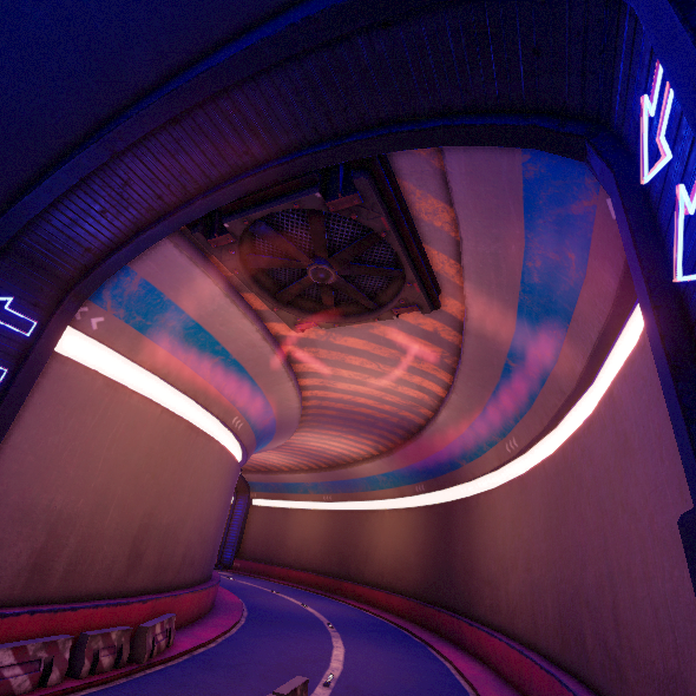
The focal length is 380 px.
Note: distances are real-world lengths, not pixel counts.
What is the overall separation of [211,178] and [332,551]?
38.9 metres

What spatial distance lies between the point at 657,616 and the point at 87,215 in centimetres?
1488

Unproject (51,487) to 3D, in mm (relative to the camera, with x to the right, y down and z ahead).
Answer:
(-8298, 3923, 10661)

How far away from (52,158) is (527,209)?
35.7 feet

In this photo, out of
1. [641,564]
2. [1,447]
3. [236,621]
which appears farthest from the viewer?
[236,621]

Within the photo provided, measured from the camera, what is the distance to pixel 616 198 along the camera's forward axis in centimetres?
463

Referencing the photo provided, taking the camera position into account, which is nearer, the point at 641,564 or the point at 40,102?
the point at 641,564

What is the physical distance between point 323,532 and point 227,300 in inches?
1393

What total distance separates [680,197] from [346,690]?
14631 millimetres

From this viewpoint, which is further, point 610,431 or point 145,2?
point 610,431

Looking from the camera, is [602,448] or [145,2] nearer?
[145,2]

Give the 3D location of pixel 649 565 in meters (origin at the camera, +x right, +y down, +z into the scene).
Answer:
(5.39, 3.89, 6.57)

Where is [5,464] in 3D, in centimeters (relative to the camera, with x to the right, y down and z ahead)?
(-875, 298, 977)

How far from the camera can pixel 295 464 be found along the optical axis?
141ft

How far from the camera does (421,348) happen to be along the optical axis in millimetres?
16442

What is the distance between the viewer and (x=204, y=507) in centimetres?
1791

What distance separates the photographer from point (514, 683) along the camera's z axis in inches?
531

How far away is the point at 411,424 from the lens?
2497 cm

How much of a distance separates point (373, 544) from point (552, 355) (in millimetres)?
29730

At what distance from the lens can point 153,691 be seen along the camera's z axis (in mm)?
9477

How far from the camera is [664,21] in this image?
2729 millimetres

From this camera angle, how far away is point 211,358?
15.6m

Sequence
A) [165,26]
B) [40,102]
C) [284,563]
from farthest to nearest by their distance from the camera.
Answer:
[284,563] → [40,102] → [165,26]
